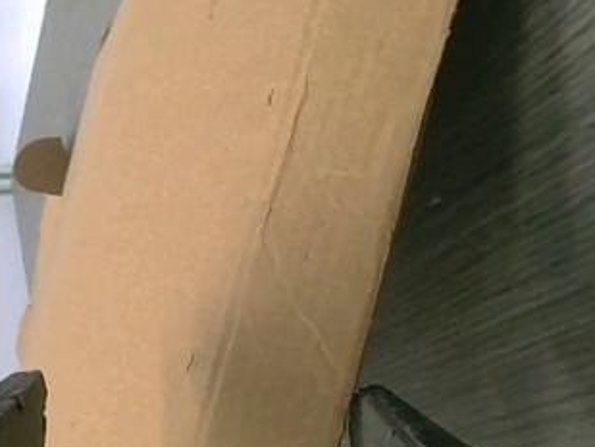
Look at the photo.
Not the pixel distance, the real one: how far is point (357, 397) from point (178, 343) in metres? Tell me briefly.
Approximately 0.055 m.
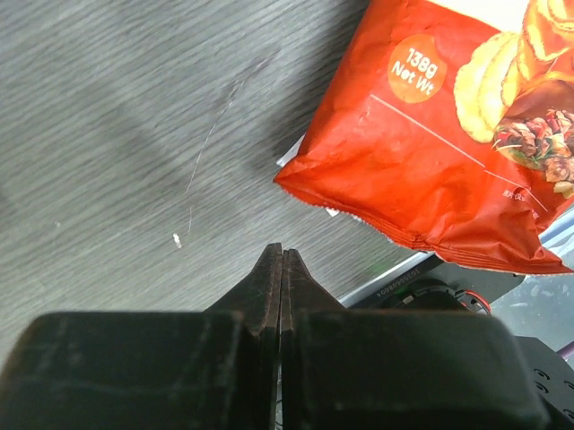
Not the pixel distance, the real one: how far is point (297, 22) from point (292, 163) in metres? Tell me briefly.
Approximately 0.066 m.
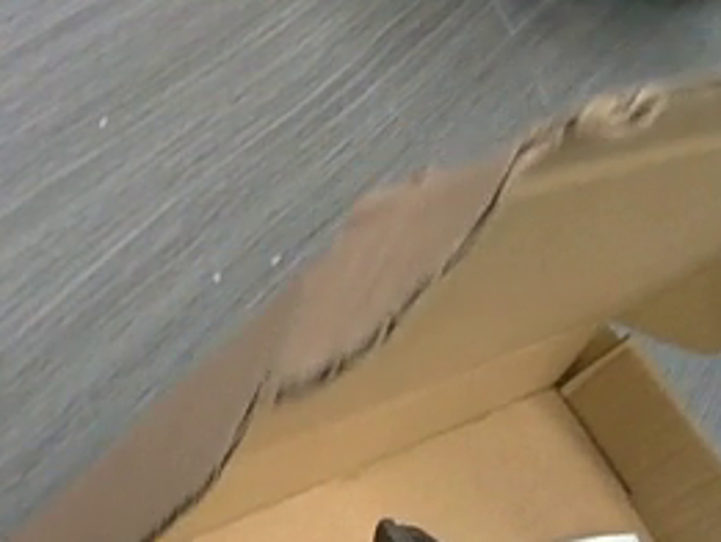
Not the pixel distance, the real one: how far is point (56, 324) from point (562, 402) in metres? Tell me briefly.
Approximately 0.160 m.
